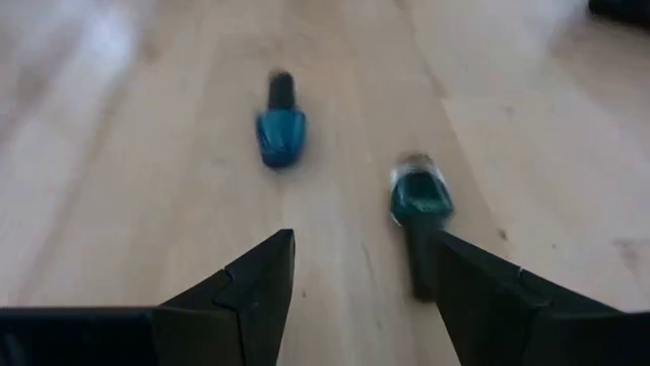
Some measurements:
Q1. Could you estimate how far the green bottle near (x=420, y=199) is from the camera? Tell me briefly.
A1. Maybe 0.133 m.

Q2. Quick check: the blue bottle near (x=280, y=123) wider than 0.01 m? (yes/no)
A2. yes

Q3. Range to the blue bottle near (x=280, y=123)? Answer in a sentence.
A3. Its depth is about 0.160 m.

